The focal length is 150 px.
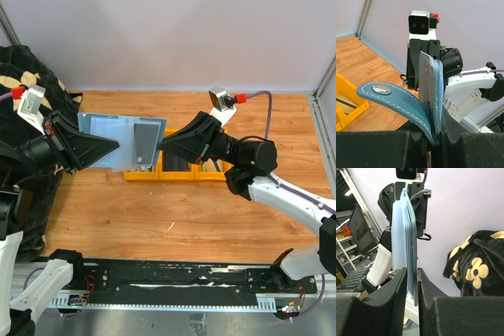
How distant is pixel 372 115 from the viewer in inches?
26.27

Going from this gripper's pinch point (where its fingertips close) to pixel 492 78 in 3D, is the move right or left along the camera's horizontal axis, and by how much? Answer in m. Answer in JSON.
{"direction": "right", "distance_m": 0.219}

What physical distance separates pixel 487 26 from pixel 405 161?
825 mm

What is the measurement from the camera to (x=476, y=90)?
1.848ft

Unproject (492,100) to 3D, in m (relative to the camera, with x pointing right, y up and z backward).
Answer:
(0.268, -0.063, -0.535)

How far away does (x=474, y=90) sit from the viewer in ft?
1.881

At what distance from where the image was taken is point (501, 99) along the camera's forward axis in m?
0.841

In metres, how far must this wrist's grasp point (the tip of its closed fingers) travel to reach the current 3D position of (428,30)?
0.214

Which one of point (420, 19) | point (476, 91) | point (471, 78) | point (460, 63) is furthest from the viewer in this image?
point (476, 91)

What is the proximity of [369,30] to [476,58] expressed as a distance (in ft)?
2.310

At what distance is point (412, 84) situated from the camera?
301 millimetres

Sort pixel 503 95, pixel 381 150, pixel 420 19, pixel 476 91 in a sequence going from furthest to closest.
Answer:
pixel 476 91, pixel 503 95, pixel 420 19, pixel 381 150

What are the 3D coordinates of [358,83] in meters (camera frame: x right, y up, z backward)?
(-0.289, 0.002, -0.754)

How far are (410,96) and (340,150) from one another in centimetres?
6.4

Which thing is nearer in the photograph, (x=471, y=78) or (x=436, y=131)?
(x=436, y=131)

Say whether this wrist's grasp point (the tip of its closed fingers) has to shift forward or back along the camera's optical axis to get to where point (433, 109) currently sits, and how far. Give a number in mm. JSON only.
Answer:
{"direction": "back", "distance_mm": 63}

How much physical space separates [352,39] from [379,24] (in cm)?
18.3

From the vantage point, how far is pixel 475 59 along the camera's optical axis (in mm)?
815

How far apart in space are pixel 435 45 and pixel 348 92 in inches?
19.58

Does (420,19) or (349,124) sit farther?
(349,124)

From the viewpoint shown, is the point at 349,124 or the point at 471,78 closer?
the point at 471,78

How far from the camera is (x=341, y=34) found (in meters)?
0.941

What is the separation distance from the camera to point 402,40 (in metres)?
0.952

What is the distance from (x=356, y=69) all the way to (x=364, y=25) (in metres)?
0.372

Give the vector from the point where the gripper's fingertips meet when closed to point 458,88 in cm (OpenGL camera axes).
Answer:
(10.6, 0.8, -31.1)

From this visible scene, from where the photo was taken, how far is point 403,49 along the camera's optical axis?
97.8 centimetres

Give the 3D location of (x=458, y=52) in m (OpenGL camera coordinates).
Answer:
(0.098, 0.079, -0.380)
